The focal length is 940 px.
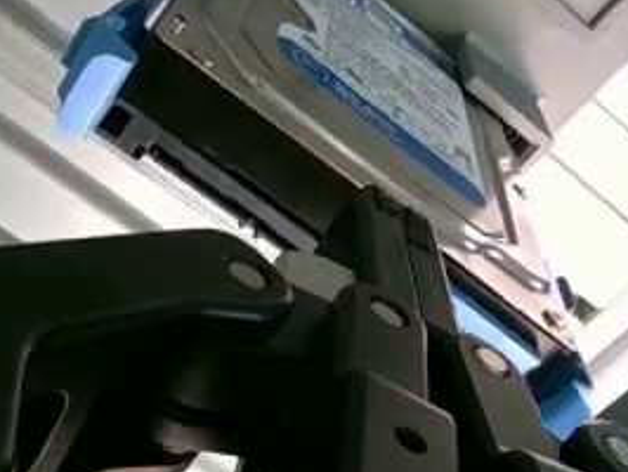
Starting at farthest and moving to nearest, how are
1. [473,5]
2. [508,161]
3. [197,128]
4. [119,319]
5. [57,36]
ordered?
1. [57,36]
2. [473,5]
3. [508,161]
4. [197,128]
5. [119,319]

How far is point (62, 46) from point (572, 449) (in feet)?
0.837

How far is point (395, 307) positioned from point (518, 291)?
7.1 cm

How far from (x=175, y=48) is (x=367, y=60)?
0.080 metres

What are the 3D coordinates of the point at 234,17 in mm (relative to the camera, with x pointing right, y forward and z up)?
(-15, 187, 42)

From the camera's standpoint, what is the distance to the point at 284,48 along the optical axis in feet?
0.631

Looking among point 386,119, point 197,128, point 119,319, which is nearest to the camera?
point 119,319

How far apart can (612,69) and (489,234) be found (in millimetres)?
141

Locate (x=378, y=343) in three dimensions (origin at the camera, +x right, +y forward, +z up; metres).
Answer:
(0.008, 0.111, -0.013)

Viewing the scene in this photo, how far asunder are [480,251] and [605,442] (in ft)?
0.244

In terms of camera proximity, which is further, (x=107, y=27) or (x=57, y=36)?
(x=57, y=36)

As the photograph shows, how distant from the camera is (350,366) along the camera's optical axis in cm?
10.3

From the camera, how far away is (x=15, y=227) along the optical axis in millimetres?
355

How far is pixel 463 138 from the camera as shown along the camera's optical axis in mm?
236

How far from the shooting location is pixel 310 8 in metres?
0.230

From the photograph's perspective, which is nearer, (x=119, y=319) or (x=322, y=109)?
(x=119, y=319)

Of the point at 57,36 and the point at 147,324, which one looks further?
the point at 57,36

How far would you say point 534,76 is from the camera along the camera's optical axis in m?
0.309

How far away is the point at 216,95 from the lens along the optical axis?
6.41 inches

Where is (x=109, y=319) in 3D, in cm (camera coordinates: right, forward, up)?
(-2.1, 9.7, -0.9)

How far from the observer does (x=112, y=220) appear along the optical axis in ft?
1.153

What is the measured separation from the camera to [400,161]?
18.9cm
